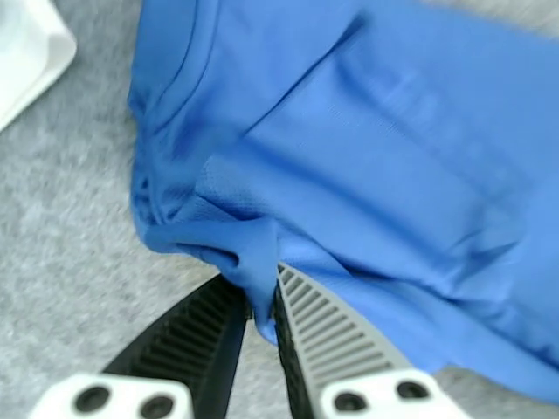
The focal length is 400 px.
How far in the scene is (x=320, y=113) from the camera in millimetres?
149

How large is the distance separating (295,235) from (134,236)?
7.2cm

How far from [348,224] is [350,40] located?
0.068 m

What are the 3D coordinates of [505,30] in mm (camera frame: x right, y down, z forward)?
(91, -69, 156)

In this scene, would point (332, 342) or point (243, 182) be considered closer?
point (332, 342)

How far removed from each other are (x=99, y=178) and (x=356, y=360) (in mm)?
127

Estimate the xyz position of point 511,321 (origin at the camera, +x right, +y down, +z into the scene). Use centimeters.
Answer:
(10.2, 4.9, 17.0)

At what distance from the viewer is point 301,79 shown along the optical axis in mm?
147

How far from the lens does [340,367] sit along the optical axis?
0.269 ft

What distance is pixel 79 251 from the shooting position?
171mm

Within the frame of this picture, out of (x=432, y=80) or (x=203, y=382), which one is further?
(x=432, y=80)

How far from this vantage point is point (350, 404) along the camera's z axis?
7.4 centimetres

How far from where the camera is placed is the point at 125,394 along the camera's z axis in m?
0.072

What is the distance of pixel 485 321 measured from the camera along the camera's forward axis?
16.9 centimetres

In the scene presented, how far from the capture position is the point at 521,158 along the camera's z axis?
16.0 centimetres

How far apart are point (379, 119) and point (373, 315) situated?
0.246ft

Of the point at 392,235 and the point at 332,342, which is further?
the point at 392,235

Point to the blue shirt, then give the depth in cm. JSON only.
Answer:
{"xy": [376, 132], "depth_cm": 15.3}
